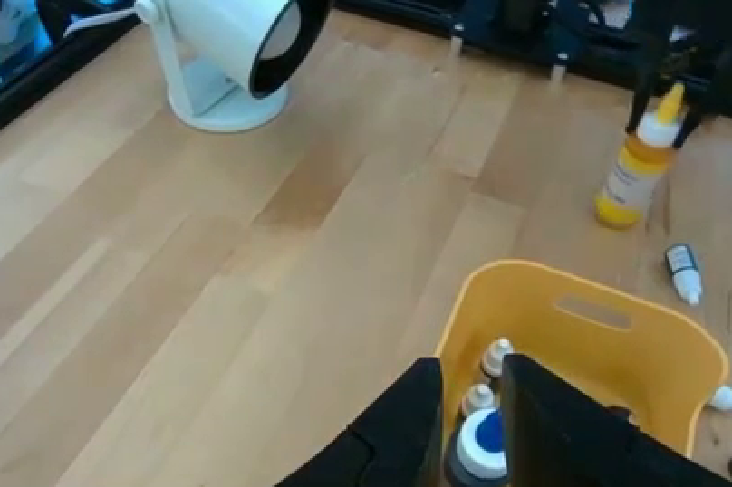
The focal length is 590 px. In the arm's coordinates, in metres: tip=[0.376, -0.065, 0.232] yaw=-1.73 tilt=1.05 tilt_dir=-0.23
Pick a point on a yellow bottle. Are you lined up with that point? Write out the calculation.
Yellow bottle: pixel (636, 169)
Going straight down, the gripper lands: below the picture
Gap right in the picture: about 0.178 m
Gap up in the picture: about 0.278 m
Picture right, in the arm's axes = (cos(yaw), sin(yaw)) = (cos(-1.73), sin(-1.73)) = (-0.159, -0.987)
Picture up, in the arm's axes = (-sin(yaw), cos(yaw)) = (0.987, -0.159)
Move = gap right * picture right + gap up * picture up = 0.178 * (-0.159, -0.987) + 0.278 * (0.987, -0.159) = (0.246, -0.220) m
New position = tip + move = (0.376, -0.065) + (0.246, -0.220) = (0.622, -0.285) m
Distance to move = sqrt(0.246^2 + (-0.220)^2) = 0.330 m
Lined up (within 0.02 m)? 0.330 >= 0.02, so no
